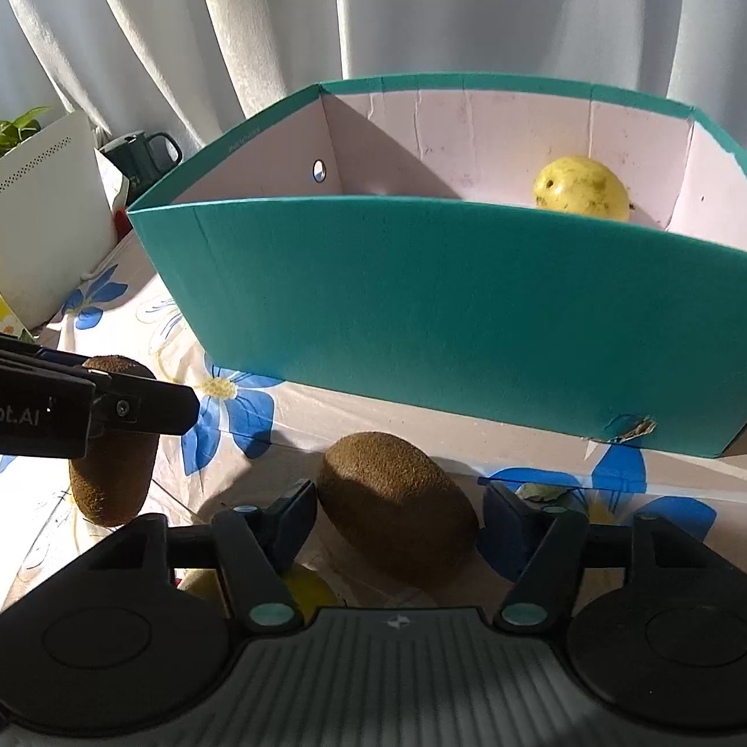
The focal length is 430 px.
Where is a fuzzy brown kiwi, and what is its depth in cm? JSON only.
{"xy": [387, 496], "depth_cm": 12.5}
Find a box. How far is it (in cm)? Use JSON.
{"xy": [358, 239], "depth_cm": 13.3}
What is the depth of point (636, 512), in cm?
15.5
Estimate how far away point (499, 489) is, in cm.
12.1
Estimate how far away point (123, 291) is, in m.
0.32
